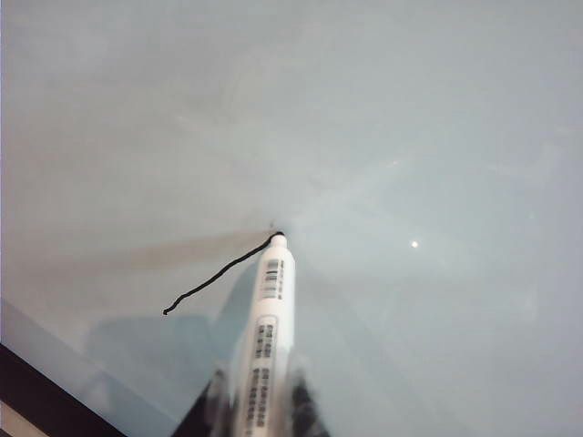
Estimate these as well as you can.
How much distance separates the camera from the surface at (201, 423), in centimetres? Just the number.
=> 7.9
